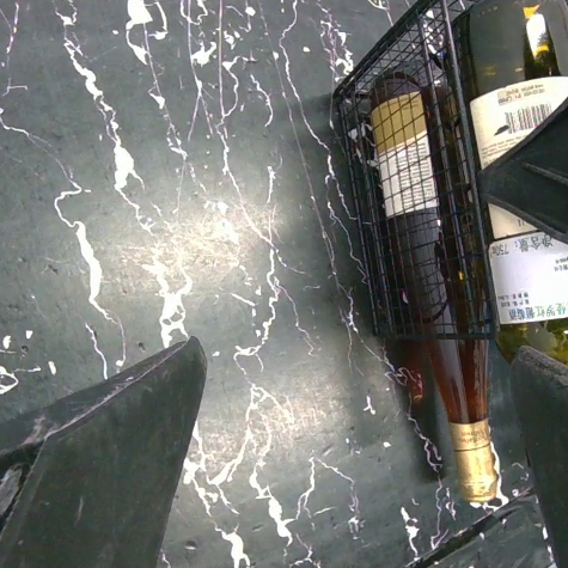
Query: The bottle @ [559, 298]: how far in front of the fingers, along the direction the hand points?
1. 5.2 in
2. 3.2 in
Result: 2
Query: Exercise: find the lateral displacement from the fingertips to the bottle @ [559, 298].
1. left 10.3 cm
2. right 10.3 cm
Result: 2
